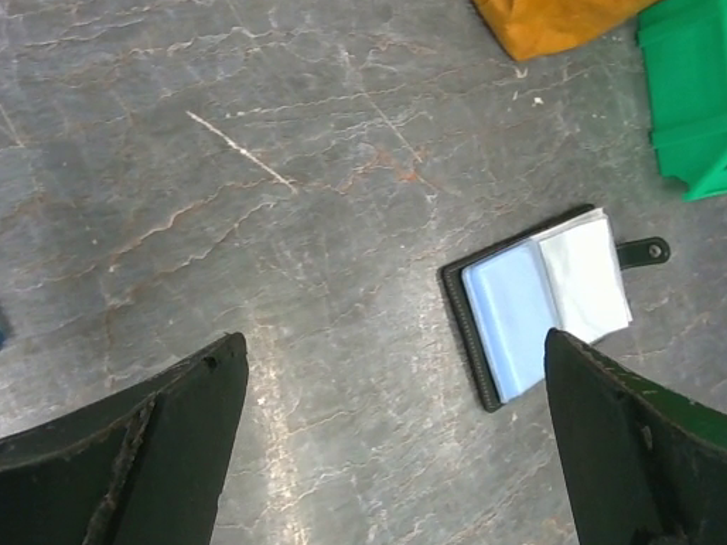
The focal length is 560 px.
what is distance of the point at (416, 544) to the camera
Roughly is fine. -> 34 cm
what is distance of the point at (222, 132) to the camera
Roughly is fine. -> 30 cm
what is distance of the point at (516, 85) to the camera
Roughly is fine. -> 40 cm
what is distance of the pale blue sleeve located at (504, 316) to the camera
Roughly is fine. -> 37 cm
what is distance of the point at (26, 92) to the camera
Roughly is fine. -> 26 cm
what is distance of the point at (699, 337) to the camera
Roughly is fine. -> 50 cm
